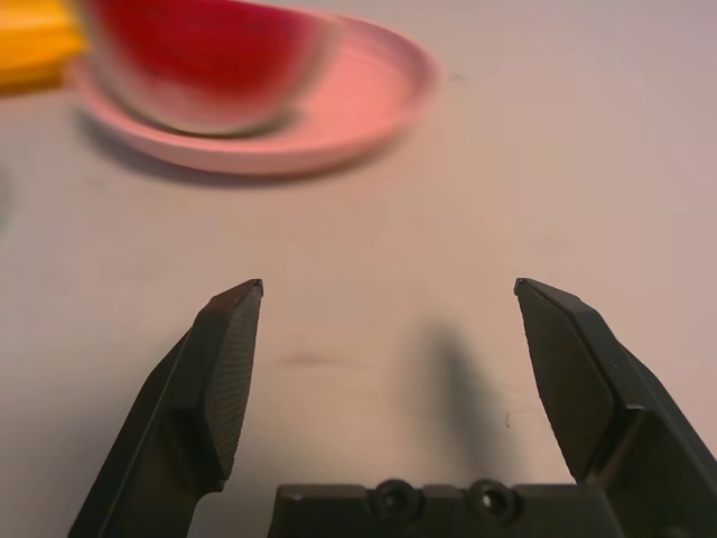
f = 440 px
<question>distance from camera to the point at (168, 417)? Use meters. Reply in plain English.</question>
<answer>The point at (168, 417) lies at roughly 0.077 meters from the camera.</answer>
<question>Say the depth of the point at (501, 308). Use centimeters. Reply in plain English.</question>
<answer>The camera is separated from the point at (501, 308) by 17.4 centimeters.</answer>
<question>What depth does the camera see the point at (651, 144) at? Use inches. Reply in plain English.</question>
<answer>The camera sees the point at (651, 144) at a depth of 10.1 inches.</answer>
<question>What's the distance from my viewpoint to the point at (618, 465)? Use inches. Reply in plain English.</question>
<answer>The distance from the camera to the point at (618, 465) is 3.2 inches.</answer>
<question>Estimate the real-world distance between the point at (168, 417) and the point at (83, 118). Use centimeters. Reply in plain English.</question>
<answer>A straight line from the point at (168, 417) to the point at (83, 118) would be 23.0 centimeters long.</answer>
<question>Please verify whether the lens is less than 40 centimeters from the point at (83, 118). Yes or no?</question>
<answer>yes</answer>
